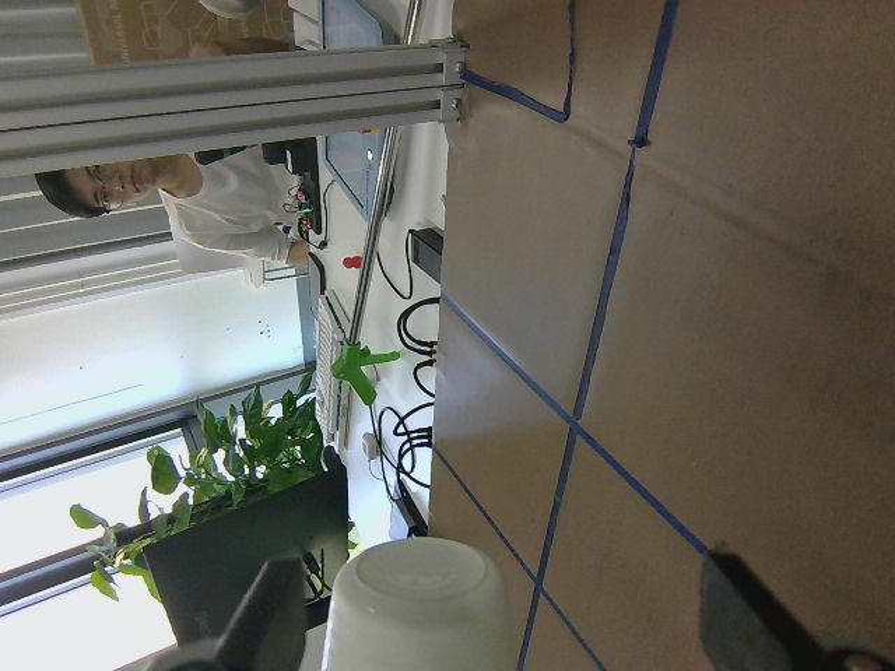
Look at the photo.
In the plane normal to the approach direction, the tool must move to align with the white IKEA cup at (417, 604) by 0.022m left and 0.022m down.
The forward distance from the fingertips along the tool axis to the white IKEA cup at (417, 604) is 0.027m.
